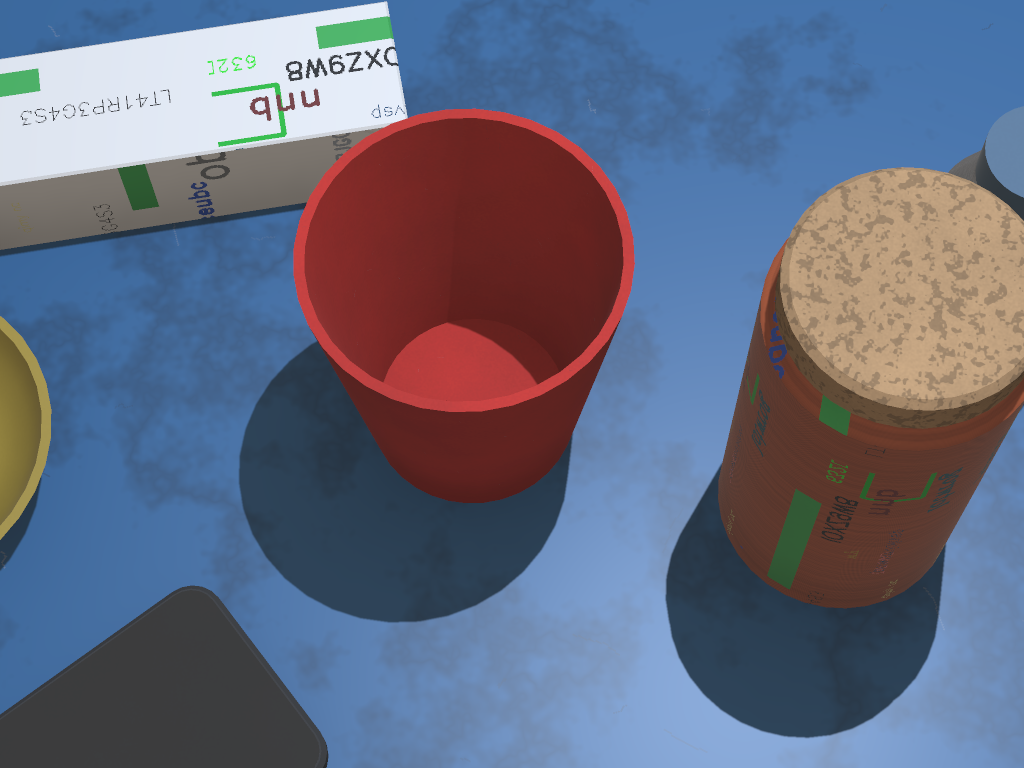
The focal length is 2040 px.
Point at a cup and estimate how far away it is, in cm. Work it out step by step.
Location: (466, 293)
Edges: (386, 126), (568, 440)
Size in pixels = √((568 − 386)² + (440 − 126)²) = 363 px
Real size ≈ 10.9 cm
Distance = focal length × real size ÷ size in pixels = 2040 × 10.9 ÷ 363 = 61.3 cm
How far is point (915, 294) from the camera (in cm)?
48.9
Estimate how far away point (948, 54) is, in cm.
69.4
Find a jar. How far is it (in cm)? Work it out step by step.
Location: (875, 385)
Edges: (747, 357), (1013, 419)
Size in pixels = √((1013 − 747)² + (419 − 357)²) = 273 px
Real size ≈ 6.9 cm
Distance = focal length × real size ÷ size in pixels = 2040 × 6.9 ÷ 273 = 51.6 cm
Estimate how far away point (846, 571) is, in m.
0.578
